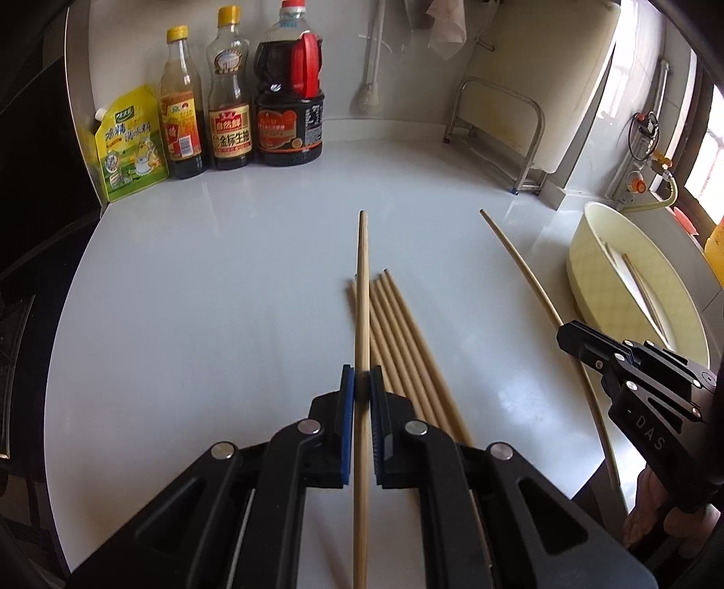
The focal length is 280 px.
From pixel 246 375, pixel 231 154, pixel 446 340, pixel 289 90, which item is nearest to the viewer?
pixel 246 375

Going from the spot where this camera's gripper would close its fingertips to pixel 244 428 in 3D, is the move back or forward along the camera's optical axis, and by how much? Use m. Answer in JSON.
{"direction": "forward", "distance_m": 0.019}

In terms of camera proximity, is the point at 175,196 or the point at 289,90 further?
the point at 175,196

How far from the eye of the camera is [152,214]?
0.899ft

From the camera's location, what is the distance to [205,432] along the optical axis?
0.143m

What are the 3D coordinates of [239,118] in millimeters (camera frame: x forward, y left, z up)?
(288, 166, 253)

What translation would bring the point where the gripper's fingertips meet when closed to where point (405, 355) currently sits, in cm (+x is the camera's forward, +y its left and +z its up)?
(5.8, -3.1, -0.1)

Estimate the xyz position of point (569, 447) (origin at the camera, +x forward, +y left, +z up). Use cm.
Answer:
(15.1, -16.5, -11.4)

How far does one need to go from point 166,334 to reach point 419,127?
54.4 centimetres

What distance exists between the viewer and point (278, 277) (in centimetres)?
22.7

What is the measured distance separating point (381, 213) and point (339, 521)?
0.288 metres

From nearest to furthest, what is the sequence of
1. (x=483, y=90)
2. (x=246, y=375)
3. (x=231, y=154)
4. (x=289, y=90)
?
(x=246, y=375), (x=289, y=90), (x=231, y=154), (x=483, y=90)

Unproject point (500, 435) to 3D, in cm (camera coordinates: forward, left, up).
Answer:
(16.0, -9.7, -9.1)

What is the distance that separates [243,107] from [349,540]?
459 mm

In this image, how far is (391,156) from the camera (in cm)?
40.9

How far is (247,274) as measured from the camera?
0.226 metres

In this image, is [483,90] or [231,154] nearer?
[231,154]

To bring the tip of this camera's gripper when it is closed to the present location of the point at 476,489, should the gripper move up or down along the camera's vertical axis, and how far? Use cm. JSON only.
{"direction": "down", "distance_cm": 1.7}

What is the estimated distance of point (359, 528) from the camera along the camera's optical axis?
94 millimetres

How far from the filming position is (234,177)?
1.087 ft

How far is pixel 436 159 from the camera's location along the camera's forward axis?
0.428 metres

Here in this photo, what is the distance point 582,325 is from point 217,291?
0.896 feet

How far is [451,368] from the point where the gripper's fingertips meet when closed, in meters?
0.090

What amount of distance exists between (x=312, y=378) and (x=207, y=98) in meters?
0.397

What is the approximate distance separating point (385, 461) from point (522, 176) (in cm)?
46.2

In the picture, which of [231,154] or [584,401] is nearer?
[584,401]

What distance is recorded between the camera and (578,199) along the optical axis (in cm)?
38.4
